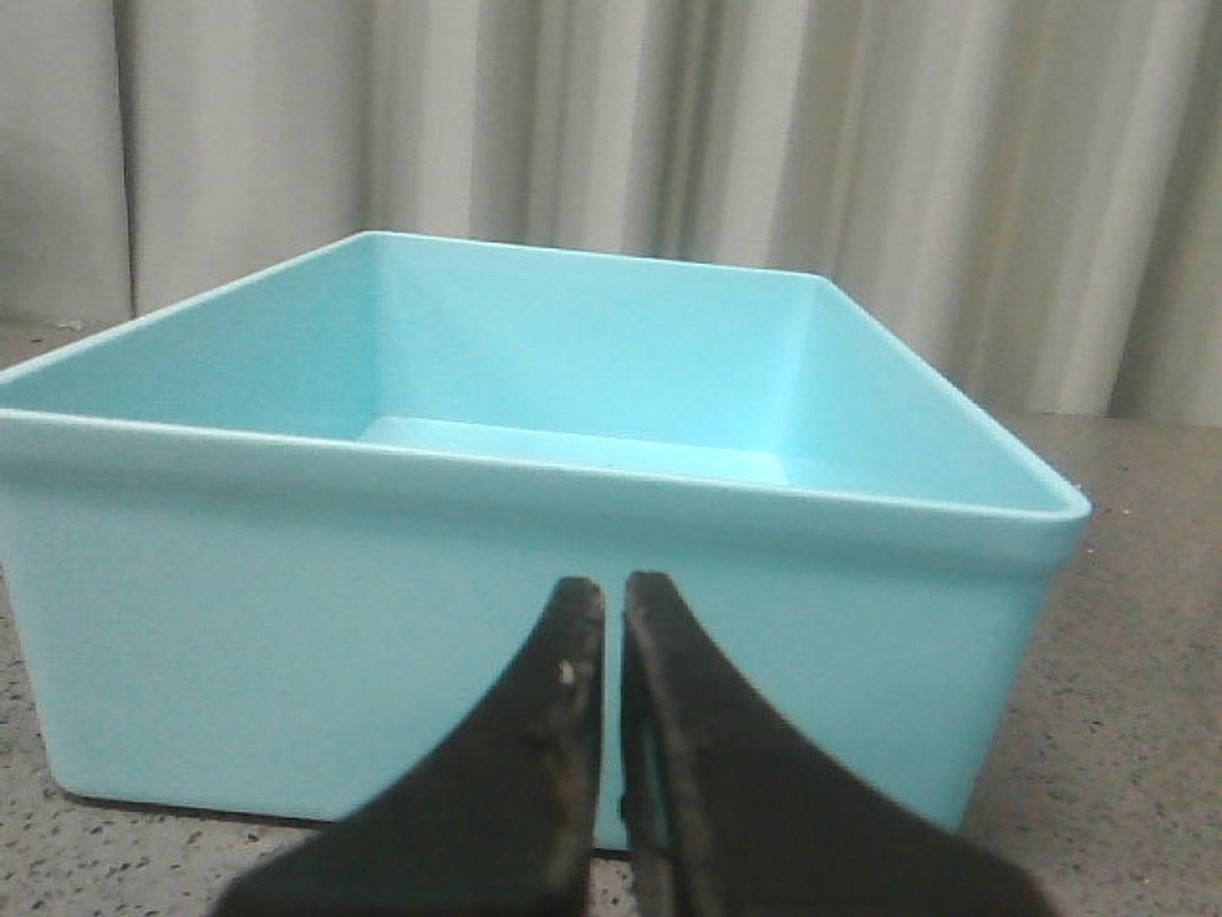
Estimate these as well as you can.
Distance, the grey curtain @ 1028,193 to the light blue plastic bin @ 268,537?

60.8 centimetres.

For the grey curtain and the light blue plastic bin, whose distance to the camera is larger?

The grey curtain.

